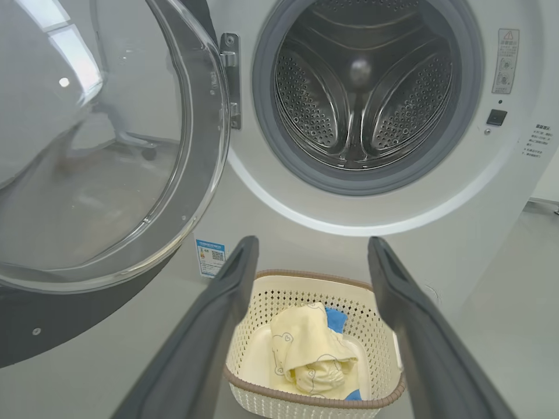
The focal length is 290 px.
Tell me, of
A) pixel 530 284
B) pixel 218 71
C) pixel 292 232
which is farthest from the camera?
pixel 530 284

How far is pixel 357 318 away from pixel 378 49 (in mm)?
468

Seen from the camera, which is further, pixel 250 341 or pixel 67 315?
pixel 250 341

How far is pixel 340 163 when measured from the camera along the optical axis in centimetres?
49.3

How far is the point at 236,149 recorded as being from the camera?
497 mm

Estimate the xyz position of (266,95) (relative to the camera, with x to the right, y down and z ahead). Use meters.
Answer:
(-0.019, -0.171, 0.431)

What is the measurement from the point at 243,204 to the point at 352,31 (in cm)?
33.1

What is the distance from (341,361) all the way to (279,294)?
16.9cm

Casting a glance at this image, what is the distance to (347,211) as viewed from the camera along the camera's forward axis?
0.511 metres

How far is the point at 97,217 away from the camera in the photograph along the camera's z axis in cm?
30.8

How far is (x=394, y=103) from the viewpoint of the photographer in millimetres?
419

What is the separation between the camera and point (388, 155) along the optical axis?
45.9cm

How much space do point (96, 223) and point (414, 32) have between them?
43.9 centimetres

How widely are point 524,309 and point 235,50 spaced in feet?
2.812

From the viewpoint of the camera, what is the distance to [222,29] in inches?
15.64

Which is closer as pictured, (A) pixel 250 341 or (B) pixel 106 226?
(B) pixel 106 226

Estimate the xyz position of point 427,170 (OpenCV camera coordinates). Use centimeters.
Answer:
(23.3, -6.1, 42.9)

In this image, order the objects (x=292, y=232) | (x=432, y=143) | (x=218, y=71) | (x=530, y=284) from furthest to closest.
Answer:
(x=530, y=284), (x=292, y=232), (x=432, y=143), (x=218, y=71)

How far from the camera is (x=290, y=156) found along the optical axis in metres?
0.480

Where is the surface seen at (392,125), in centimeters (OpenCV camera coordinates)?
(18.0, -13.4, 43.8)

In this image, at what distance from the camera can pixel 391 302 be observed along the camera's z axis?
0.263 ft

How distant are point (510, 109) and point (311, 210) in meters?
0.341

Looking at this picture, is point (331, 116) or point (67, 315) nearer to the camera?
point (67, 315)
